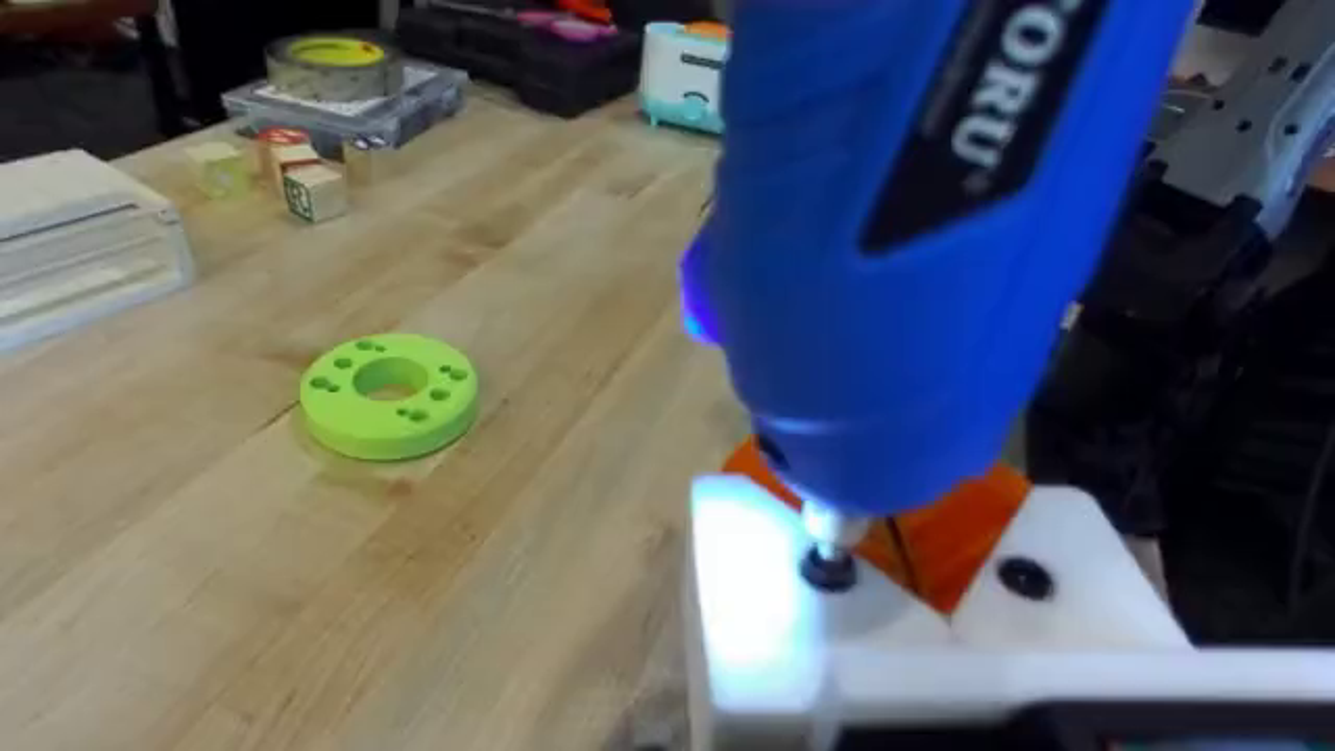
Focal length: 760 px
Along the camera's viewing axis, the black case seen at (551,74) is seventy-seven centimetres out.
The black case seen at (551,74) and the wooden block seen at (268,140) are twenty-nine centimetres apart.
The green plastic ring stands two centimetres high.
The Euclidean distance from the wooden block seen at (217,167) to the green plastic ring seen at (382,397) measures twenty-eight centimetres.
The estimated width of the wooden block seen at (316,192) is four centimetres.
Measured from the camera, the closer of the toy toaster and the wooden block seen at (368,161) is the wooden block.
